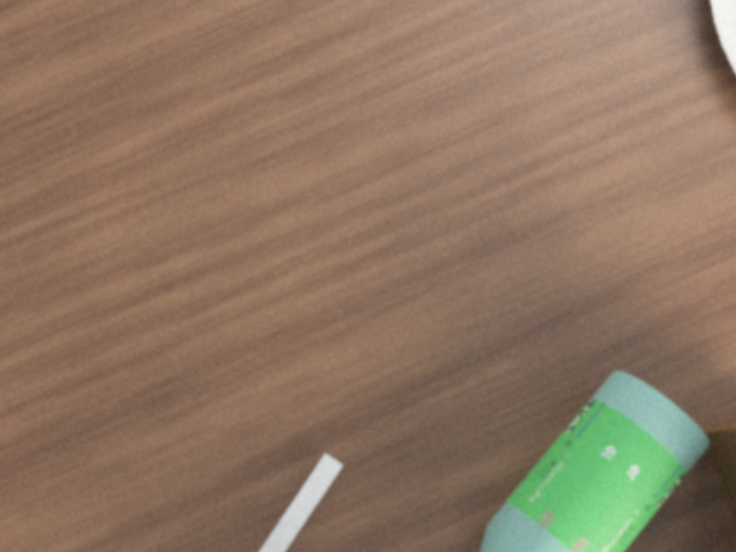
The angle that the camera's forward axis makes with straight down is 9 deg.
